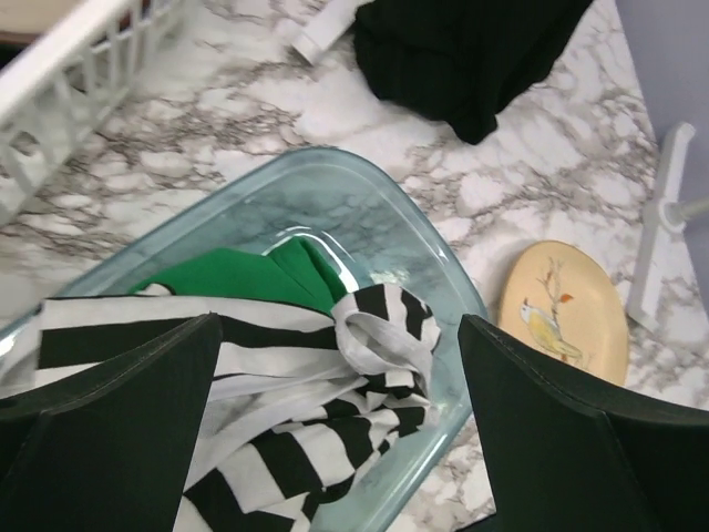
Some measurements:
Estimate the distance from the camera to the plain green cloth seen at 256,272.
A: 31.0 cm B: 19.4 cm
A
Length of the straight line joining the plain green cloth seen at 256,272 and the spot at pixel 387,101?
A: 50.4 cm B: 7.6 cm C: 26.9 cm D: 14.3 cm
C
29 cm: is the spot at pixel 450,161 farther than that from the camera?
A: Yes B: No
A
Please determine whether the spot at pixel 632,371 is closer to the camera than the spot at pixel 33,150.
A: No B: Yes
A
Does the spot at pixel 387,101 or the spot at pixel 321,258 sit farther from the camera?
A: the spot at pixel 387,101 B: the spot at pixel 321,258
A
